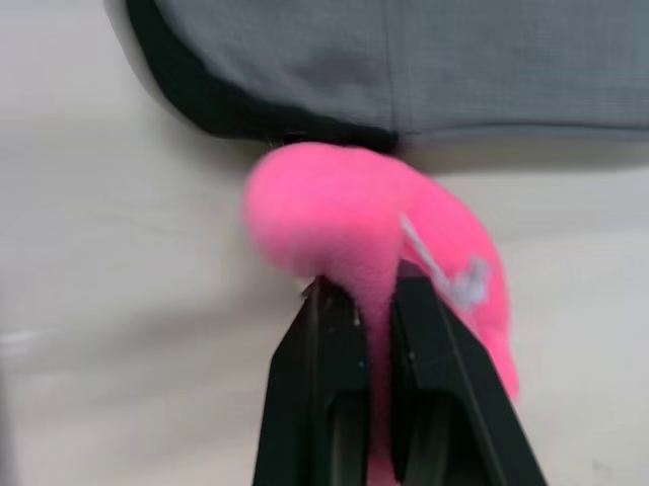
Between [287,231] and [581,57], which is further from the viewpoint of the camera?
[581,57]

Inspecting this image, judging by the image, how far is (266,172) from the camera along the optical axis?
0.272 ft

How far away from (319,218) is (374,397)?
32mm

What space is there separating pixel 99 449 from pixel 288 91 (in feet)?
0.35

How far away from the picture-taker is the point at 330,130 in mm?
113

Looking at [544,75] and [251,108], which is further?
[544,75]

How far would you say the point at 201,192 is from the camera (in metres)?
0.12

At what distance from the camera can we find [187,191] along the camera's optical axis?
0.405ft

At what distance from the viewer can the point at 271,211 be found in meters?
0.07

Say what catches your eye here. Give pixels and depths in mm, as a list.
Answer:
- plush [355,224]: 72 mm

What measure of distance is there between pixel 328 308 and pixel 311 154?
0.04 meters

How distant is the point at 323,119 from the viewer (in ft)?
0.36

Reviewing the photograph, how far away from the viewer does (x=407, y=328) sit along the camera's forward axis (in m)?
0.06

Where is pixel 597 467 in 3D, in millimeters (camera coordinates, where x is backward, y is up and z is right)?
(-157, -90, 108)

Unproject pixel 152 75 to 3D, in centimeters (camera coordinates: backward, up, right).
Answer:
(-10.4, 4.3, -4.5)

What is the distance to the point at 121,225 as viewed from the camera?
0.387ft

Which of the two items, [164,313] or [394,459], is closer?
[394,459]
